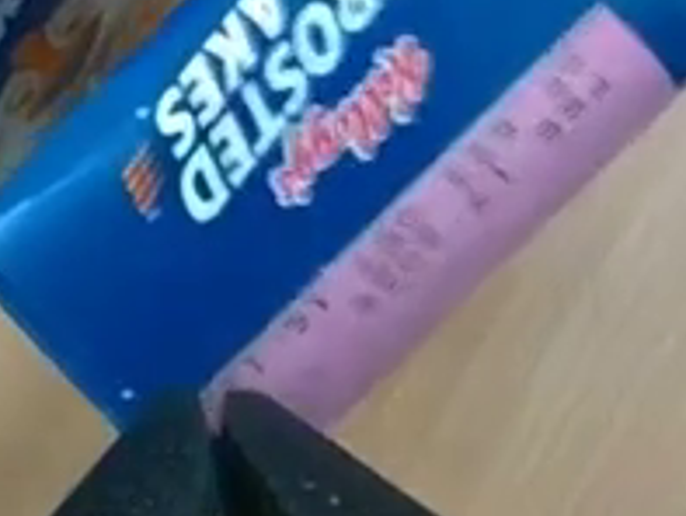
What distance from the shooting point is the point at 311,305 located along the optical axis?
11.0 cm

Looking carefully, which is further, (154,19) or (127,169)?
(154,19)

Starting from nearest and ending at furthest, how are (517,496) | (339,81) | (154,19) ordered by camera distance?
(339,81) → (154,19) → (517,496)

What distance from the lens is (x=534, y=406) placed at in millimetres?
238

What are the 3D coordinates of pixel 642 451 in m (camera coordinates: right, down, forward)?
(0.057, 0.038, 0.240)

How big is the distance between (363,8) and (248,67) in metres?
0.012

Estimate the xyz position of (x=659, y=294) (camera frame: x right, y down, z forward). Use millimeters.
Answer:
(60, 7, 238)

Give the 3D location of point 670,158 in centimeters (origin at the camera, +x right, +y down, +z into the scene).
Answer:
(6.2, -1.9, 23.7)

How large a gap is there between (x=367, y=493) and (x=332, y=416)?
3.1 centimetres

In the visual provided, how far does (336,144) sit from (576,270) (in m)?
0.137

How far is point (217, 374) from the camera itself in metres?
0.111

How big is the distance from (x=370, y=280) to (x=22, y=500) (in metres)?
0.152

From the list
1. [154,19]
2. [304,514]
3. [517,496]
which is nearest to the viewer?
[304,514]

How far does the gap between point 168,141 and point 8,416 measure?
0.144 metres

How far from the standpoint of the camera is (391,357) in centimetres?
11.4

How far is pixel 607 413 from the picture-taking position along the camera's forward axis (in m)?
0.239

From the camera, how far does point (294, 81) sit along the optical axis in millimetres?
108

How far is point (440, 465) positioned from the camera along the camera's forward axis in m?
0.238

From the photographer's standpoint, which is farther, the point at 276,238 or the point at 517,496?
the point at 517,496

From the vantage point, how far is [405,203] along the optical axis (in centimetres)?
10.9

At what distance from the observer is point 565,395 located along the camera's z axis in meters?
0.238
